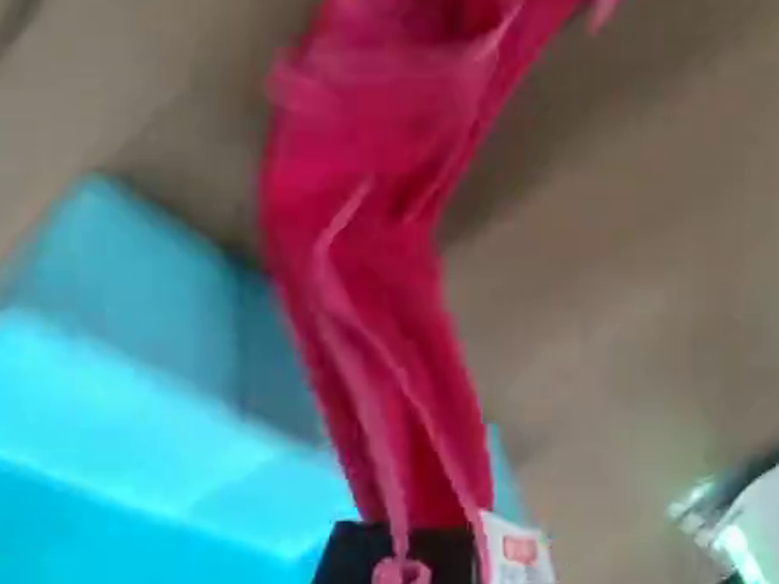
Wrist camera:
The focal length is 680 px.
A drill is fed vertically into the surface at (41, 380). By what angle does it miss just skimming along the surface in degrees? 90 deg
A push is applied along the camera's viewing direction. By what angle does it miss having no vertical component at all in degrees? 49 deg
